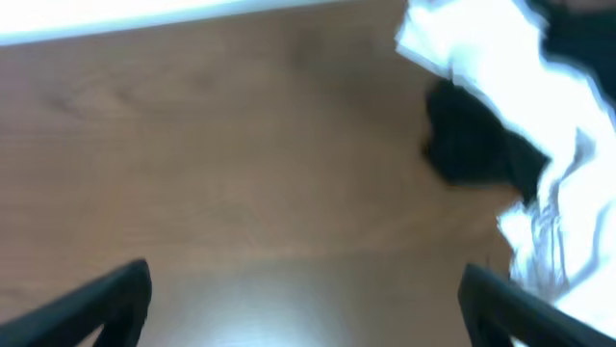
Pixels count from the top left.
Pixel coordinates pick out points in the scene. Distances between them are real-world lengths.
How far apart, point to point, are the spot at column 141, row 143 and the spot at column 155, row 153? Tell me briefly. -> Approximately 2.5 cm.
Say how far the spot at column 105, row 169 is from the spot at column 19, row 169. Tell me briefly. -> It comes to 11.3 cm.
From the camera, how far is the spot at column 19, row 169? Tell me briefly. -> It's 40.2 cm away.
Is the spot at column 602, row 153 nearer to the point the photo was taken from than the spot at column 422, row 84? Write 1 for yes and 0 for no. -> 1
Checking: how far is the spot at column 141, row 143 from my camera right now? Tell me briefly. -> It's 40.5 cm away.
